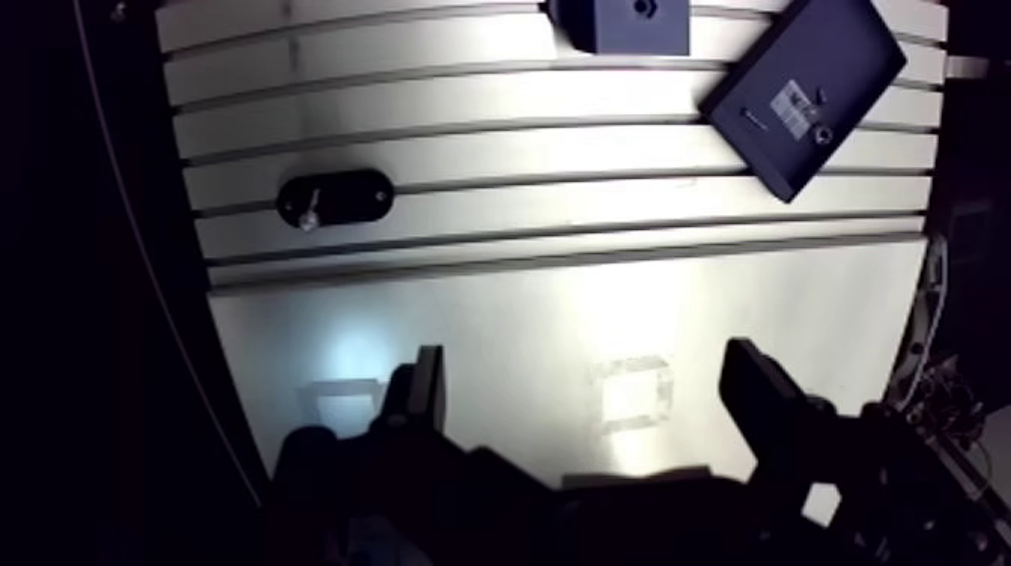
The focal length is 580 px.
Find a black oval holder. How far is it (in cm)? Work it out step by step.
Location: (334, 197)
Endpoints: (332, 171), (338, 225)
Size in the image = √((338 - 332)² + (225 - 171)²) = 54 px
True size ≈ 4.7 cm
Distance = focal length · true size / size in the image = 580 · 4.7 / 54 = 50.5 cm
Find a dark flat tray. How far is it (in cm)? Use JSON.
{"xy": [850, 62], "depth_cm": 45.1}
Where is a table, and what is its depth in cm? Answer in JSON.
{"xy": [497, 307], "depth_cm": 53.8}
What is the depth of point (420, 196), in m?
0.498
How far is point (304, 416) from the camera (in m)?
0.581
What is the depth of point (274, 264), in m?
0.517
